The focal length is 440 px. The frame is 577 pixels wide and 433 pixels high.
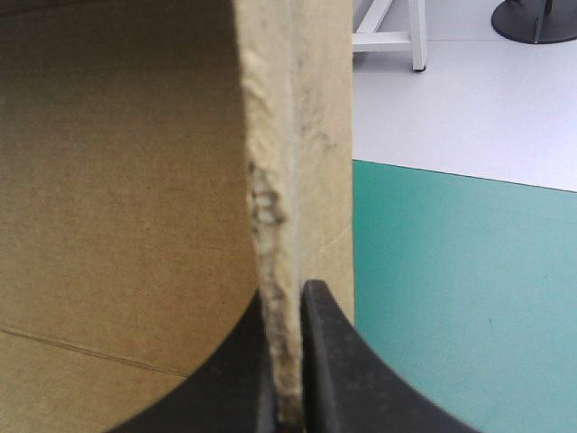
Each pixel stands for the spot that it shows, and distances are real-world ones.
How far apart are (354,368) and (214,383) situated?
0.024m

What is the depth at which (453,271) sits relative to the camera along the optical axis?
571 mm

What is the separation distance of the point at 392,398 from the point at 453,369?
483mm

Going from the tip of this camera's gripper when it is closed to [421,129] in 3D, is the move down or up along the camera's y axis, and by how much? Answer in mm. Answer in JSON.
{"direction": "up", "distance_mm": 304}

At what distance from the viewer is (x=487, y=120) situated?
5.772ft

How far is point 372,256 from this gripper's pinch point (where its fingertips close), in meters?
0.512

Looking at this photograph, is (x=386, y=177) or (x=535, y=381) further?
(x=386, y=177)

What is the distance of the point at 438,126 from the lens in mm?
1817

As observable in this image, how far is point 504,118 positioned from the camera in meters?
1.736

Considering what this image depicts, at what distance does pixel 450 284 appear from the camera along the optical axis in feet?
1.838

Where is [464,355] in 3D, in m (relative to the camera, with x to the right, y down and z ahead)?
(0.197, 0.178, 0.500)

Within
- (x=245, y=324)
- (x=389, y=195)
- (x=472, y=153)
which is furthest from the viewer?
(x=472, y=153)

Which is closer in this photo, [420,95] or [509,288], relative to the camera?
[509,288]

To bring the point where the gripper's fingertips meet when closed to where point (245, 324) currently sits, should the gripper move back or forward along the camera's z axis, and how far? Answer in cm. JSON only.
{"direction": "back", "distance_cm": 2.9}

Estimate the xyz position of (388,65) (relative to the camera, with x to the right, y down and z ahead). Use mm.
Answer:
(491, -637, 2187)

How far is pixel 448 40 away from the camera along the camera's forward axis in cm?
217.8

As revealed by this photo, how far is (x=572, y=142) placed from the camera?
1.570 metres

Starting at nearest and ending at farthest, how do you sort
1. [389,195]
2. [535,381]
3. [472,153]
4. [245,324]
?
1. [245,324]
2. [535,381]
3. [389,195]
4. [472,153]

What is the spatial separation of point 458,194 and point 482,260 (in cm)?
11.7

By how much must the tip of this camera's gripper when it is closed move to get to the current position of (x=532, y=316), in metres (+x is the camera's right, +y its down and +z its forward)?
(0.276, 0.104, 0.387)

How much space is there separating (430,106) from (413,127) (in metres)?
0.134

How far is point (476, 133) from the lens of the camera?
172.9 cm

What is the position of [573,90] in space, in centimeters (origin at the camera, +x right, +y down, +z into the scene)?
(110.3, -40.4, 173.2)

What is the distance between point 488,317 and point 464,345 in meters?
0.045

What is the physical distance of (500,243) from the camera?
58.1 centimetres

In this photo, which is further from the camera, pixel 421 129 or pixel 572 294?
pixel 421 129

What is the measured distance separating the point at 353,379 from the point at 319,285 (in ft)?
0.133
